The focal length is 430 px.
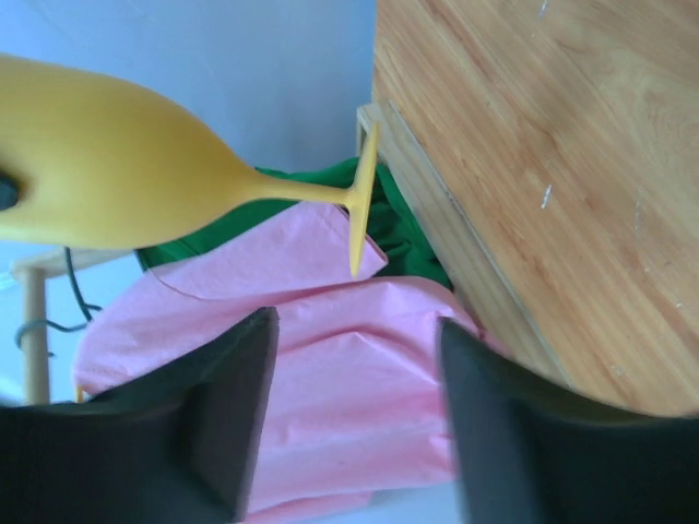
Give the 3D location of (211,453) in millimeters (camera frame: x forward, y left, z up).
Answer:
(82, 28, -37)

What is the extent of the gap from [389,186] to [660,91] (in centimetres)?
35.0

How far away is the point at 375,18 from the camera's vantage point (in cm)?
64.0

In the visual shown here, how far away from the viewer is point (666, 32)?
0.228 m

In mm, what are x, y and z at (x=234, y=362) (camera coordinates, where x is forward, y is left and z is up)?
(97, 28, -22)

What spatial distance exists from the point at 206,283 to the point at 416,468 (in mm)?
385

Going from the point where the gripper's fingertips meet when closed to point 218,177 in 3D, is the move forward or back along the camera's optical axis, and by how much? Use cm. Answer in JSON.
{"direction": "forward", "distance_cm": 4.1}

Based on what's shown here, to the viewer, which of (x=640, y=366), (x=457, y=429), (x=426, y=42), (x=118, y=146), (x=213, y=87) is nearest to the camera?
(x=457, y=429)

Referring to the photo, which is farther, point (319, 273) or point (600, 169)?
point (319, 273)

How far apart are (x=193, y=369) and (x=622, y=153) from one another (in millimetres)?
299

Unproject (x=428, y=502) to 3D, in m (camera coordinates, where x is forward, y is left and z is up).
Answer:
(0.646, -0.111, -0.362)

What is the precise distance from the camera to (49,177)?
16.4cm

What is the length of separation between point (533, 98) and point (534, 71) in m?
0.021

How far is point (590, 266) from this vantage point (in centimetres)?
34.2

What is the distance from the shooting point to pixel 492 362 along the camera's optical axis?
0.320ft

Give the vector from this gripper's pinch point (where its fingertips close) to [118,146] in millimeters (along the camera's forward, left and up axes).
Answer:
(20, 94, 66)

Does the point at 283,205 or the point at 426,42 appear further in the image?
the point at 283,205

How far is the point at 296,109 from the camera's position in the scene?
739 millimetres

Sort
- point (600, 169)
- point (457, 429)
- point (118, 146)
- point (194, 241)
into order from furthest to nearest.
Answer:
point (194, 241) → point (600, 169) → point (118, 146) → point (457, 429)

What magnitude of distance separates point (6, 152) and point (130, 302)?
286mm

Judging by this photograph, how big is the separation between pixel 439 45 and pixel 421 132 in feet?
0.421

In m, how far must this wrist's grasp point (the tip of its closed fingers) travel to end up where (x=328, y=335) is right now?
0.340

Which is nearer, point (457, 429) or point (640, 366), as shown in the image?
point (457, 429)

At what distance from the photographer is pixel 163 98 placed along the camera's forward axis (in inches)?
7.36

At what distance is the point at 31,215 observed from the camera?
0.171 m

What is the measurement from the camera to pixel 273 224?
0.430 metres

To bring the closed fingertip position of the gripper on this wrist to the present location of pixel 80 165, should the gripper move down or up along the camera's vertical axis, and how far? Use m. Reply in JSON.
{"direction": "up", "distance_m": 0.058}
